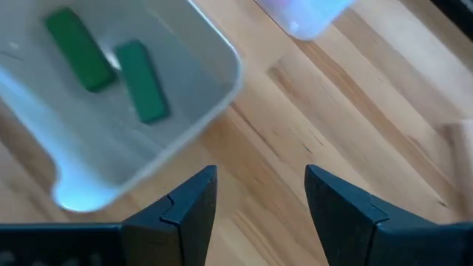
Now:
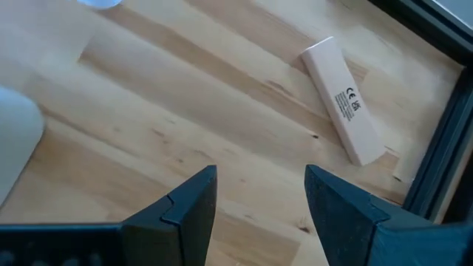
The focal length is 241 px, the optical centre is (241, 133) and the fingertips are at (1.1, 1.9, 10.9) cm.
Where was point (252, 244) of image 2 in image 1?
out of view
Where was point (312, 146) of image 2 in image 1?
[437, 212]
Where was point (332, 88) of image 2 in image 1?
out of view
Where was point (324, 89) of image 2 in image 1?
[468, 165]
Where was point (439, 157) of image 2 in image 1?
out of view
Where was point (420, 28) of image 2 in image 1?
out of view
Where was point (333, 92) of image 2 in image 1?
out of view
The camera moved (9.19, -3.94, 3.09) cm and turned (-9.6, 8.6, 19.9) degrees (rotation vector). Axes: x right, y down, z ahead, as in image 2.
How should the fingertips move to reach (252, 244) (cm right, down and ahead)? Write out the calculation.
Same point in image 1: out of view, so can't triangulate
Estimated depth ~ 22.2 cm
Right of the camera = (x - centre x) * depth / focal length = (252 - 241) * 22.2 / 241 = 1.0 cm
Down from the camera = (y - centre y) * depth / focal length = (244 - 133) * 22.2 / 241 = 10.2 cm
Offset = (right, down, depth) - fingertips = (1.0, 10.2, 22.2) - (1.1, 1.9, 10.9) = (-0.1, 8.3, 11.3) cm
Is that point where the fingertips would close? no
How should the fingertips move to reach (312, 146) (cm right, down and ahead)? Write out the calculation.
Same point in image 1: (437, 212)
Lens distortion: small
Without the rotation = (437, 212) rotated by (9.6, -8.6, -19.9) degrees = (387, 108)
Parallax in x = 387 - 312 = 75 px
Pixels from centre = 387 - 241 = 146 px
Depth = (focal length * move right - pixels from centre * move ahead) / parallax = (241 * 9.19 - 146 * 3.09) / 75 = (2214.79 - 451.14) / 75 = 1763.65 / 75 = 23.5 cm
Right of the camera = (x - centre x) * depth / focal length = (312 - 241) * 23.5 / 241 = 6.9 cm
Down from the camera = (y - centre y) * depth / focal length = (146 - 133) * 23.5 / 241 = 1.3 cm
Offset = (right, down, depth) - fingertips = (6.9, 1.3, 23.5) - (1.1, 1.9, 10.9) = (5.8, -0.6, 12.6) cm
Is that point where the fingertips would close? no
